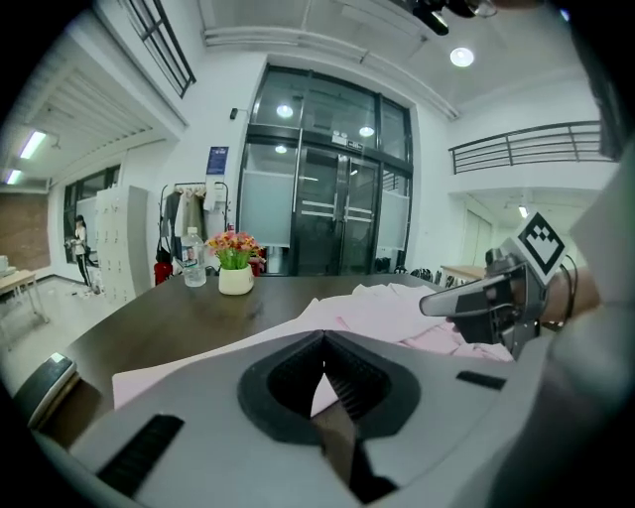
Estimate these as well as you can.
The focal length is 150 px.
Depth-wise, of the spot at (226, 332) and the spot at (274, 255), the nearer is the spot at (226, 332).
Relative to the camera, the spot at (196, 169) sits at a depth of 1.67 metres.
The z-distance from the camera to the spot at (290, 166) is 2.35 metres.
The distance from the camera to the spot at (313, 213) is 2.57 metres.
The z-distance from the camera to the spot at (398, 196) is 3.00 metres.
